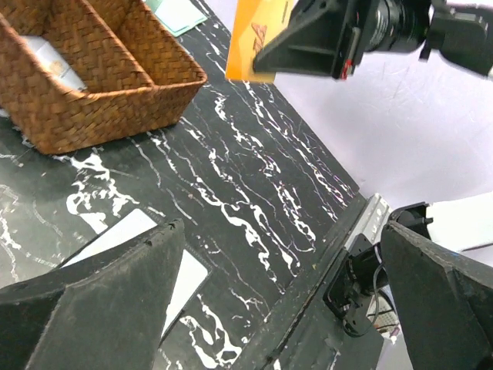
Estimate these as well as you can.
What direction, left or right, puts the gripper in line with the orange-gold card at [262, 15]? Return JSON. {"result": "left"}
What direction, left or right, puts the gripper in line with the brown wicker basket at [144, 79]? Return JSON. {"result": "left"}
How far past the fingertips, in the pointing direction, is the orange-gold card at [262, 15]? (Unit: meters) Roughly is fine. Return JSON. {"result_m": 0.22}
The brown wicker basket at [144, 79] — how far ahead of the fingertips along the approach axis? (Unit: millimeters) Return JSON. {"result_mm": 221}
